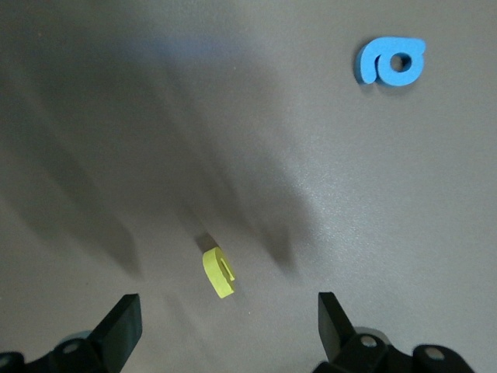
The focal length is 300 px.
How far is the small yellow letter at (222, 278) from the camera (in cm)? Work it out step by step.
Actual span: about 2.6 cm
Edges: (209, 251), (230, 294)
Span in the image = sqrt((230 - 209)^2 + (294 - 251)^2) = 48 px
Depth = focal length * actual span / span in the image = 300 * 2.6 / 48 = 16.2 cm
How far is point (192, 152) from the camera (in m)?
0.168
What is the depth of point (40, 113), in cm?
16.1
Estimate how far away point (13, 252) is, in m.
0.175
